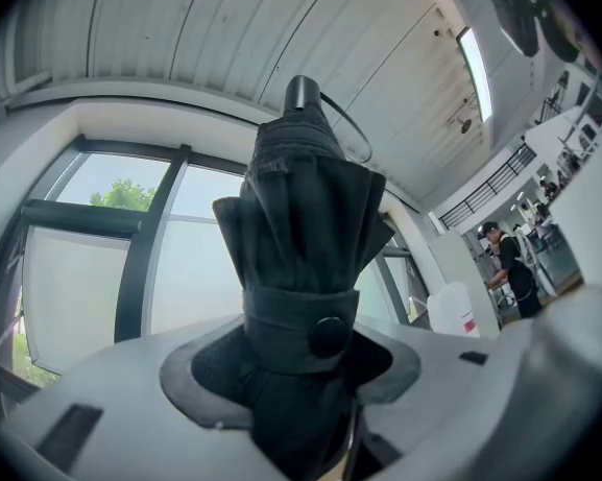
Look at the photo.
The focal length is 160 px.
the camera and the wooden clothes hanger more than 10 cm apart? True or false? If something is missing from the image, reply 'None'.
None

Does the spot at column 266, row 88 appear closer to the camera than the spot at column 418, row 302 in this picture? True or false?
True.

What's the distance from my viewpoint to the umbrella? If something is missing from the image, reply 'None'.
6.7 cm.

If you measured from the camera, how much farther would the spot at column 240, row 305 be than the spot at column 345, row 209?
60.8 cm.

